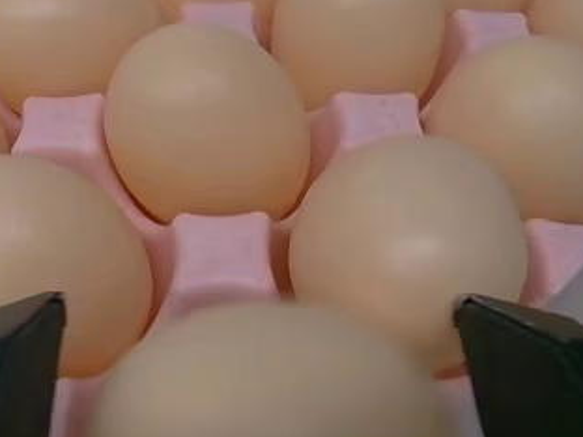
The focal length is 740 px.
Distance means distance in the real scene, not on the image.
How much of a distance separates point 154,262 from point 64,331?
0.03 m

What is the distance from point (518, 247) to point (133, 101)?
70 millimetres

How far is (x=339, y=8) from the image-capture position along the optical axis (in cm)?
16.1

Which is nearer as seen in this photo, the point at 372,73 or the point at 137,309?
the point at 137,309

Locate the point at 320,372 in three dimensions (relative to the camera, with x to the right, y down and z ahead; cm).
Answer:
(0.4, 2.0, 9.3)

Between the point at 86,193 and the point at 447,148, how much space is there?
6.2 centimetres

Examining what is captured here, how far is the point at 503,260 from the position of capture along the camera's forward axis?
11.9 cm

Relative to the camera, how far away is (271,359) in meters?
0.09

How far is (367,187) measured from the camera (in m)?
0.12

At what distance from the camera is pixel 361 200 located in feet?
0.40

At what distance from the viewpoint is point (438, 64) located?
177mm

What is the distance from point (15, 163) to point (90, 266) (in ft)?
0.07

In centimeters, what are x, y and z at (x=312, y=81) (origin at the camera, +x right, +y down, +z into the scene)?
(0.4, -2.9, 16.4)

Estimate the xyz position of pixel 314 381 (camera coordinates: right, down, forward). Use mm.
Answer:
(3, 20, 91)

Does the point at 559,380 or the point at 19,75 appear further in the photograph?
the point at 19,75

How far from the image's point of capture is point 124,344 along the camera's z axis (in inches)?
4.73

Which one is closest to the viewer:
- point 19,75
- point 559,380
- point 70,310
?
point 559,380

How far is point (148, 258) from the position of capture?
0.428 ft

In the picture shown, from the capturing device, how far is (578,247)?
142 millimetres

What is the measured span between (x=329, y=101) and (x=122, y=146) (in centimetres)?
4.7

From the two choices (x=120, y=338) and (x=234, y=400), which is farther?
(x=120, y=338)

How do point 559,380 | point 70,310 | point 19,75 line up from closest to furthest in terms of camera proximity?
point 559,380
point 70,310
point 19,75

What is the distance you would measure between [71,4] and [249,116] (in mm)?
47
